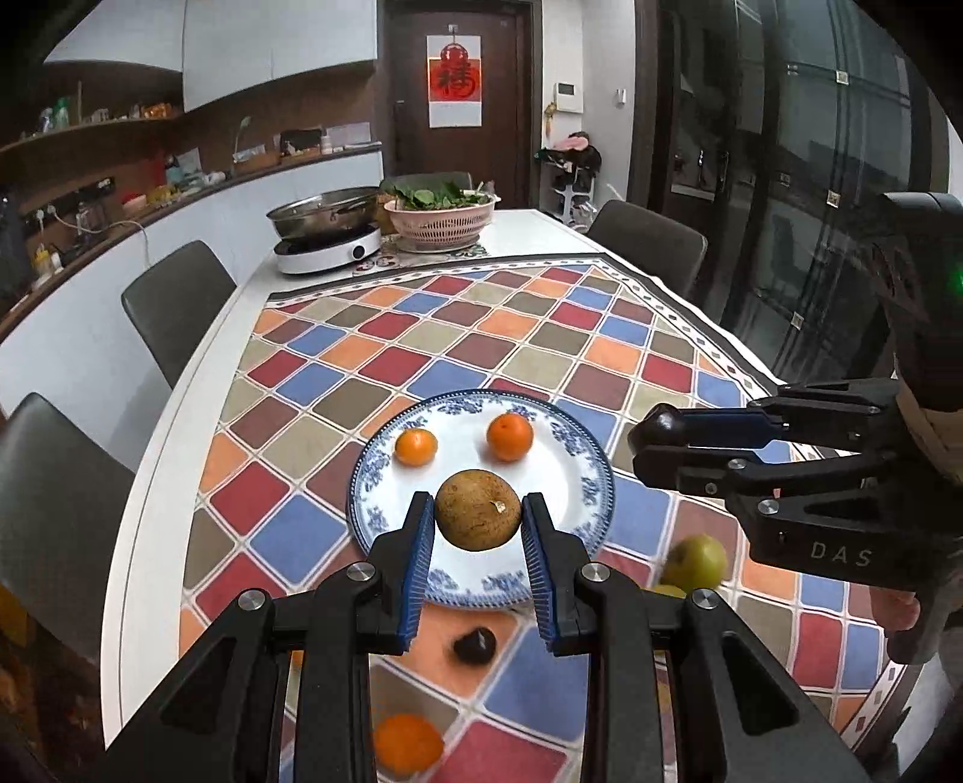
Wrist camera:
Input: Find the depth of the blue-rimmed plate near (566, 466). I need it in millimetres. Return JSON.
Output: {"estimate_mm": 316}
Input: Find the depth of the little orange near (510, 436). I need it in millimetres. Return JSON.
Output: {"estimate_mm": 309}
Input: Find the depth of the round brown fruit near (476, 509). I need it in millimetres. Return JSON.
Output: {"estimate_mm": 108}
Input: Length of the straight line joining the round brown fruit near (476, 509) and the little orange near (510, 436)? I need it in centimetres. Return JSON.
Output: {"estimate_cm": 20.3}
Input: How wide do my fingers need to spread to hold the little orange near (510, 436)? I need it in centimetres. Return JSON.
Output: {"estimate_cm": 4.0}
